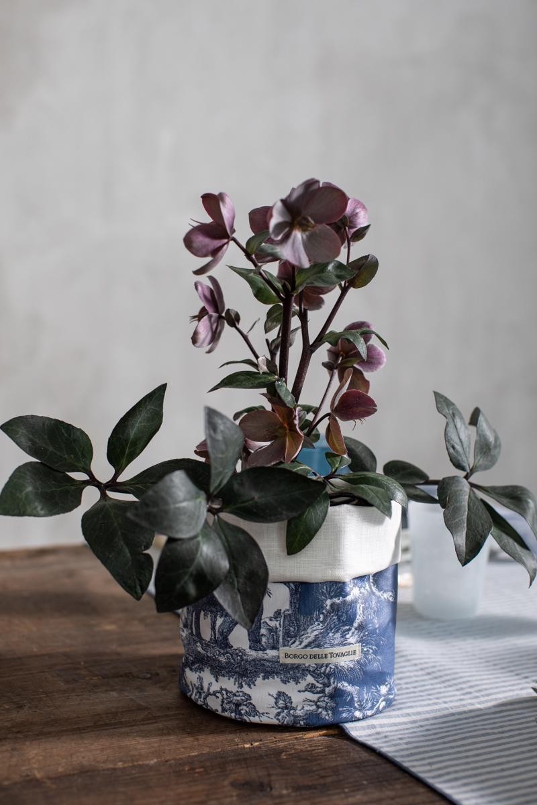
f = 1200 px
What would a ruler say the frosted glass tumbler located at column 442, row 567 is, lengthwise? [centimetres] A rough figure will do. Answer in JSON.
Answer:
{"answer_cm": 11}
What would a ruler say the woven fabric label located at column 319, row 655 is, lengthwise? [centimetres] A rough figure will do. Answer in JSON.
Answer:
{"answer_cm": 5}
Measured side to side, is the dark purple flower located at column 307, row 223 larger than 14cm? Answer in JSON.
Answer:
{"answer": false}
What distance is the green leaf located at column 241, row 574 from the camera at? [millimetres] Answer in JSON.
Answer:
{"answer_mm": 756}
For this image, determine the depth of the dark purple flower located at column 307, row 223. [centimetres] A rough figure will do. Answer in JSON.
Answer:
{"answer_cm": 78}
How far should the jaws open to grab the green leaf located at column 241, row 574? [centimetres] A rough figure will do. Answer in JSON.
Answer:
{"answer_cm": 3}
